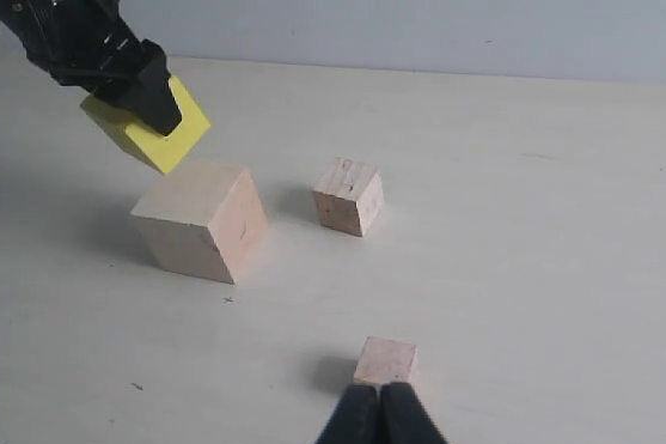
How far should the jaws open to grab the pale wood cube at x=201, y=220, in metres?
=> ~0.120 metres
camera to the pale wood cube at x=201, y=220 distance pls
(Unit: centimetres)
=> ~49.9 centimetres
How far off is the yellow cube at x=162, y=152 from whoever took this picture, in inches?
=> ~17.9 inches
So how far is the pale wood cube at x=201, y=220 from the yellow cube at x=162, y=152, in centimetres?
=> ~6.8 centimetres
